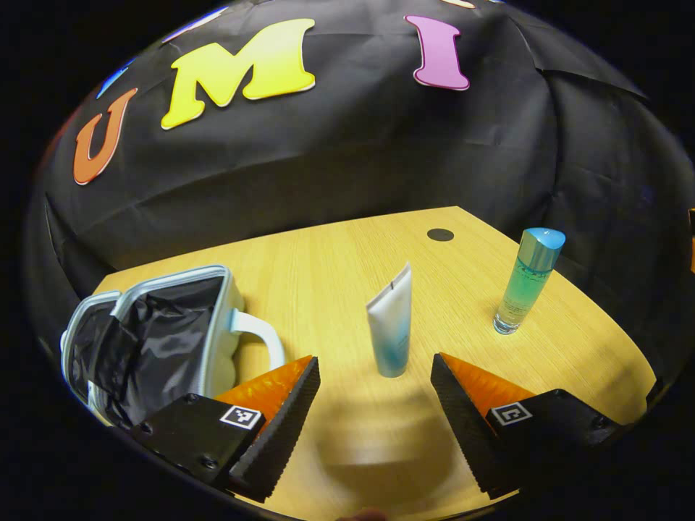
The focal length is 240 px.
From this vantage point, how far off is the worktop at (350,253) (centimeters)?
38.6
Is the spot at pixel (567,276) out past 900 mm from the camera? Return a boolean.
false
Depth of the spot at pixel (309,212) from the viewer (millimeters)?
484
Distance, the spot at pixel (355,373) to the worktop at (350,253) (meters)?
0.232
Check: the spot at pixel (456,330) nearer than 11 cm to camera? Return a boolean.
false
